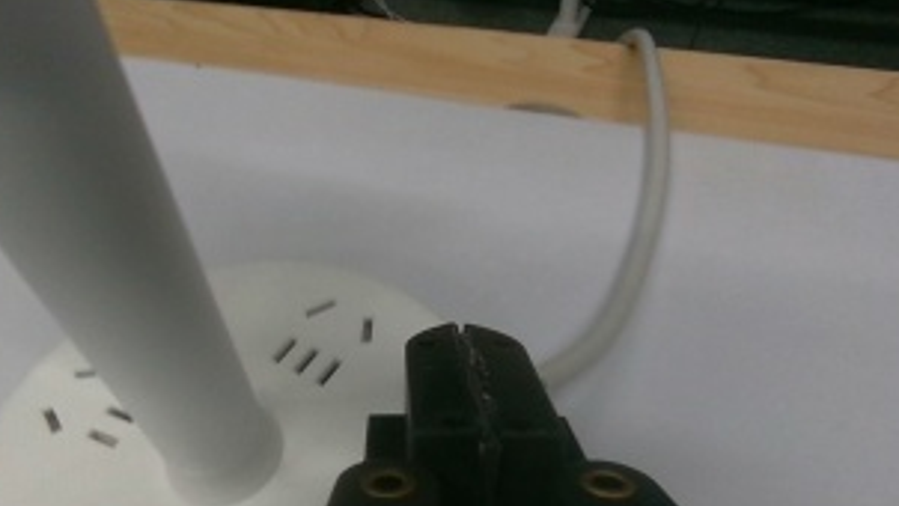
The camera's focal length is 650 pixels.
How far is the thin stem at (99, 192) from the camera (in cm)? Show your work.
True span ≈ 2.3 cm
Edge pixels: (9, 260), (154, 151)
Apparent span = √((154 − 9)² + (260 − 151)²) = 181 px
Depth = focal length × true span / apparent span = 650 × 2.3 / 181 = 8.3 cm
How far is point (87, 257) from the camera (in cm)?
8.0
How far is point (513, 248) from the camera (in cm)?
20.9
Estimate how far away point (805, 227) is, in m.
0.205
